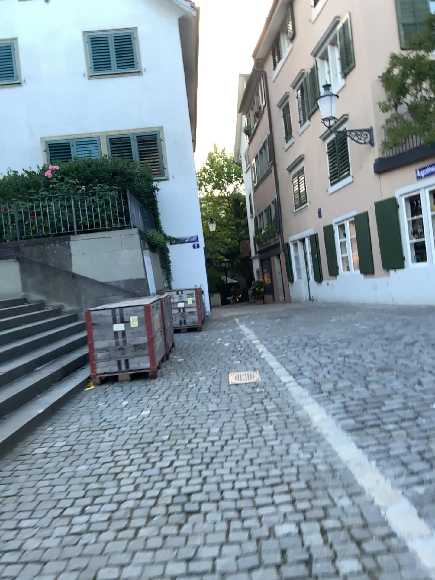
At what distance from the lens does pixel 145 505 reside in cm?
275

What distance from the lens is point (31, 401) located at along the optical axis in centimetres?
471

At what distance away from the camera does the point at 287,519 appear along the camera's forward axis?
8.10 feet

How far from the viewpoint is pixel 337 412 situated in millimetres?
4012

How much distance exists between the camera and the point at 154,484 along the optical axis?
3.01 metres

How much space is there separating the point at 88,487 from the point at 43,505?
0.30 meters

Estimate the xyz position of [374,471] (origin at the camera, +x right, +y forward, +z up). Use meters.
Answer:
(0.94, 2.88, -1.12)

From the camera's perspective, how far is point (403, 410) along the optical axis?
3.85 metres

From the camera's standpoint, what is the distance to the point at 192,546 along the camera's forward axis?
2303 mm

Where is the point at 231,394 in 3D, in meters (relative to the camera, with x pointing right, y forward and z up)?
(0.15, 4.91, -1.12)

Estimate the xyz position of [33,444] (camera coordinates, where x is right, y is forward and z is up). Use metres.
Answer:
(-1.47, 3.89, -1.29)

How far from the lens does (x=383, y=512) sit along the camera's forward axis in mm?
2422

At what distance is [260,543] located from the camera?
2271 mm

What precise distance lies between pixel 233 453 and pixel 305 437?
0.56 meters
